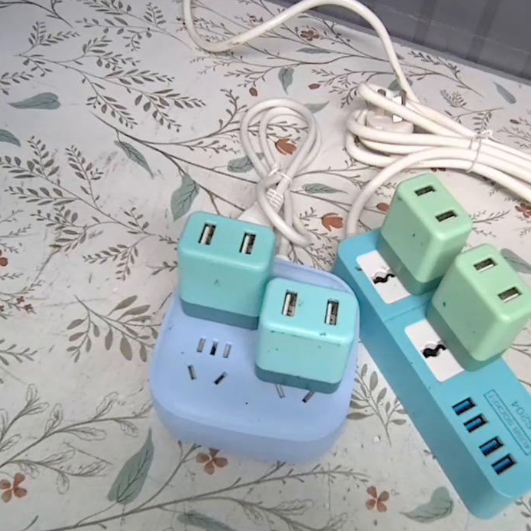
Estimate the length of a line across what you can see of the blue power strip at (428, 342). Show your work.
Physical size ≈ 15.6 cm
Opposite edges: (357, 236), (528, 492)
Size in the image = sqrt((528 - 357)^2 + (492 - 236)^2) = 308 px
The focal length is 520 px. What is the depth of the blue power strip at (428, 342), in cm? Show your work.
Depth = focal length * physical size / size in the image = 520 * 15.6 / 308 = 26.3 cm
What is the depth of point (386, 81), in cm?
44.9
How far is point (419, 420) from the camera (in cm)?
27.6
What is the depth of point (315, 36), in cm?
46.5
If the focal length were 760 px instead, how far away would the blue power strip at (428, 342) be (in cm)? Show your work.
Depth = focal length * physical size / size in the image = 760 * 15.6 / 308 = 38.5 cm
